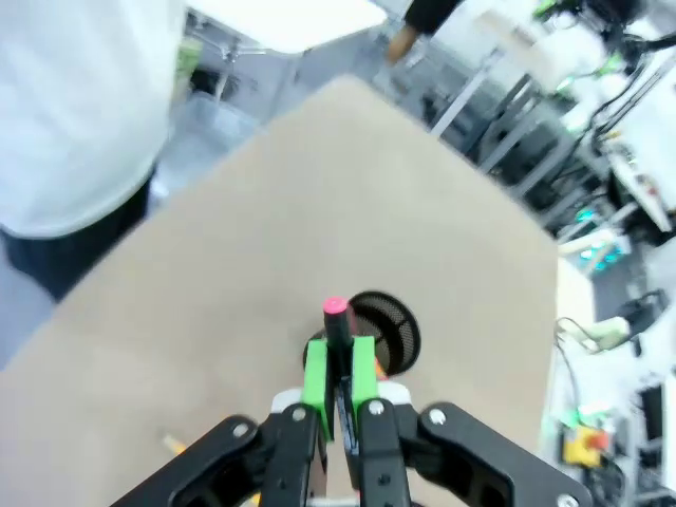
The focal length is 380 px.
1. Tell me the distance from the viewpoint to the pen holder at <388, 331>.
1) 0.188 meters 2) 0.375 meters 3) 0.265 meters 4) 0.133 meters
2
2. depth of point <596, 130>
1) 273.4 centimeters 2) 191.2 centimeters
2
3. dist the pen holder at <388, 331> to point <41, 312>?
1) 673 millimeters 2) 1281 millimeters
2
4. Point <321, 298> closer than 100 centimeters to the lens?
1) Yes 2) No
1
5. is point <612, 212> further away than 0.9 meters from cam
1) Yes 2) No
1
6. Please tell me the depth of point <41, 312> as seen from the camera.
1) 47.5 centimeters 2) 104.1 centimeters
2
